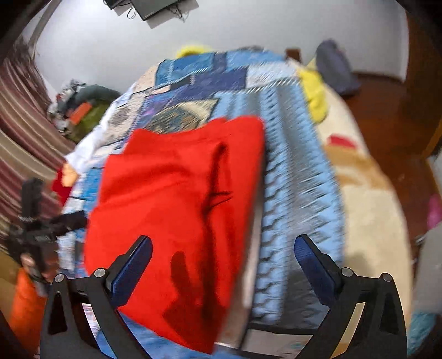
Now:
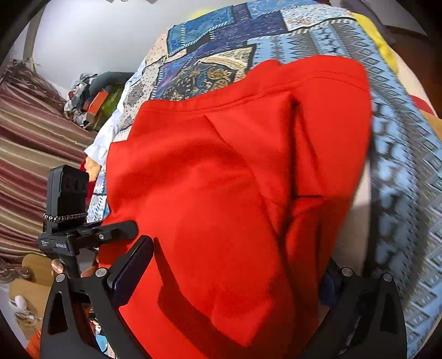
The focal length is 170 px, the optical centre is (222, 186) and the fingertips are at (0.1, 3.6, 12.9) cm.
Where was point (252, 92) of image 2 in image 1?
[204, 137]
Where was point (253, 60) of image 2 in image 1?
[213, 113]
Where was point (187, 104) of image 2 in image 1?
[165, 137]
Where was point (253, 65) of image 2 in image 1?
[212, 117]
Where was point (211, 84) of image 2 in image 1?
[183, 126]
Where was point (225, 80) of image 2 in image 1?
[192, 125]
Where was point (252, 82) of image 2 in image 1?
[206, 131]
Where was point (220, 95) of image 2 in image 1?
[186, 136]
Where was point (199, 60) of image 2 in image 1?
[178, 104]
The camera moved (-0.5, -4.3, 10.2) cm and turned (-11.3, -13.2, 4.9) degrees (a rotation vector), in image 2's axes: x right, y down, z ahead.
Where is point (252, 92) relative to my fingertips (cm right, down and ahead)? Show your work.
In image 1: (204, 137)
Lens distortion: too large to triangulate
Depth ≈ 11.9 cm
Right of the camera ≈ 2.4 cm
Down from the camera ≈ -7.5 cm
From the fingertips = (right, down, depth) - fingertips = (2.4, -7.5, 11.9) - (0.1, 3.6, 12.9) = (2.3, -11.1, -1.0) cm
Between the fingers? no
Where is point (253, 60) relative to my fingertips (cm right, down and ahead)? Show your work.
In image 1: (213, 113)
Lens distortion: too large to triangulate
Depth ≈ 15.9 cm
Right of the camera ≈ 3.7 cm
Down from the camera ≈ -15.1 cm
From the fingertips = (right, down, depth) - fingertips = (3.7, -15.1, 15.9) - (0.1, 3.6, 12.9) = (3.6, -18.7, 3.0) cm
Between the fingers? no
